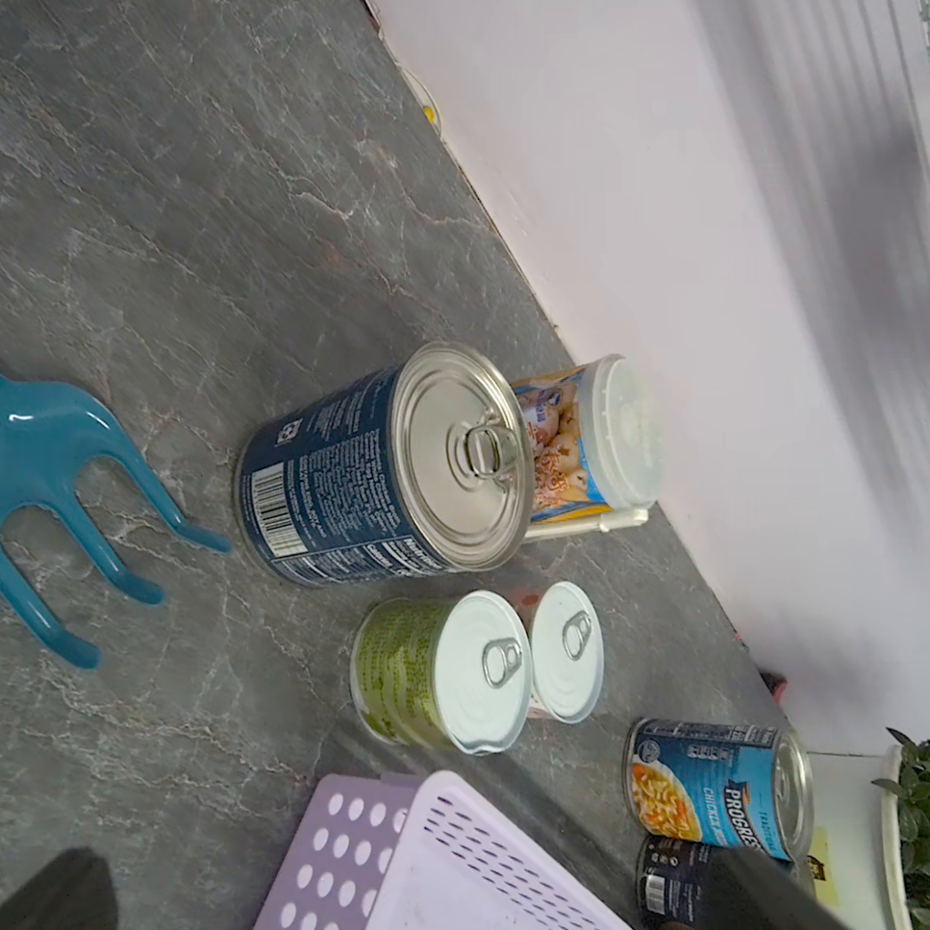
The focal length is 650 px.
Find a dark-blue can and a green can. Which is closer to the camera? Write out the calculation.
Dark-blue can: at (386, 481), depth ≈ 23.0 cm
Green can: at (437, 653), depth ≈ 29.9 cm
Comparison: 23.0 < 29.9
Closer to the camera: dark-blue can
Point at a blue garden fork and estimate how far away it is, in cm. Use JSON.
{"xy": [34, 433], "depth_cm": 23.9}
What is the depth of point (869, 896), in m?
0.538
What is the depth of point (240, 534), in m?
0.305
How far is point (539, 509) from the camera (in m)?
0.298
